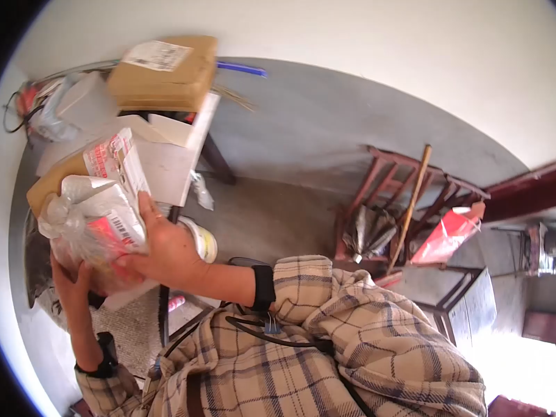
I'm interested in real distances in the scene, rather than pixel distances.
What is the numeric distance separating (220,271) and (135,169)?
0.201 m

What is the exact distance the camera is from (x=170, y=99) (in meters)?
0.346

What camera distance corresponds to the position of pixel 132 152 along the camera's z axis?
263 mm

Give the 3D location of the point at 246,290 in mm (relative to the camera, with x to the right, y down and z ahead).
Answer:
(-40, 99, 246)

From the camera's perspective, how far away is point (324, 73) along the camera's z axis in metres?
0.437

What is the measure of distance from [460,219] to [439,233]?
0.410ft

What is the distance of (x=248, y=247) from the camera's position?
129.7 cm

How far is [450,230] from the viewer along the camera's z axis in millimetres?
737

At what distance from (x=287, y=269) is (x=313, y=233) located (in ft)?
3.355

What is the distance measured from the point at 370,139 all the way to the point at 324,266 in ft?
1.871

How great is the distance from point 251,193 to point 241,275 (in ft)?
3.665

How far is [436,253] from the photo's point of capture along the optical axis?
0.867m

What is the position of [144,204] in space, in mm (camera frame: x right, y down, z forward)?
(-183, -6, 253)

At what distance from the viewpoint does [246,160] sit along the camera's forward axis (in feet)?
3.719

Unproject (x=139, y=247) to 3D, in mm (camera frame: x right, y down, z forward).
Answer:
(-179, 48, 231)

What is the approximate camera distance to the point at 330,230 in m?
1.276

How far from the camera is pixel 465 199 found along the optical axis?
759mm

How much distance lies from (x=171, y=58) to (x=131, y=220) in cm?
32.8
